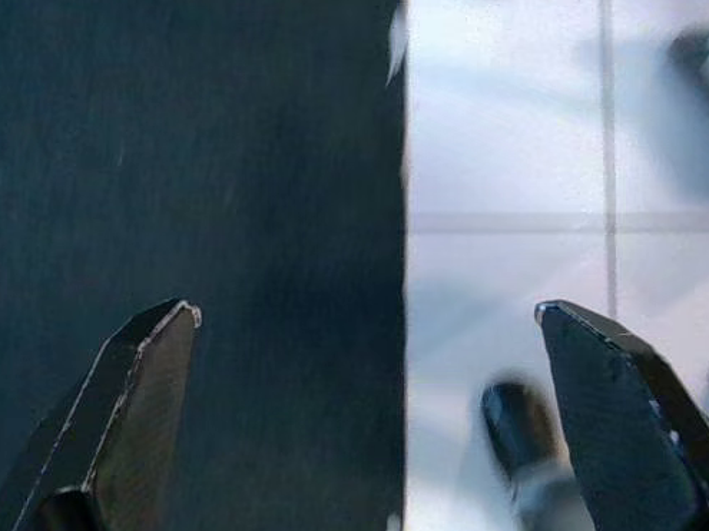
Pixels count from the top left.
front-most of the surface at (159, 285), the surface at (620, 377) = surface at (620, 377)
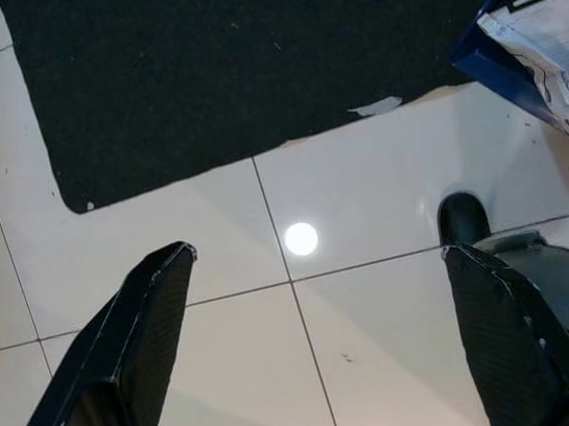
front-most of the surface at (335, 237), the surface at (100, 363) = surface at (100, 363)
